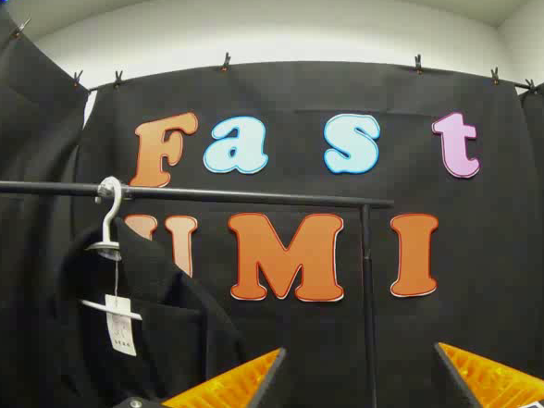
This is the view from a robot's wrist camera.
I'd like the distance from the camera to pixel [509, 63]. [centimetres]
Roughly 165.3 centimetres.
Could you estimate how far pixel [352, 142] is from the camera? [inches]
Estimated at 41.6 inches.
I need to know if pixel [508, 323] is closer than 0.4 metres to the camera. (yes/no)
No.
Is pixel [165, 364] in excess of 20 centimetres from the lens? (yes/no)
Yes.
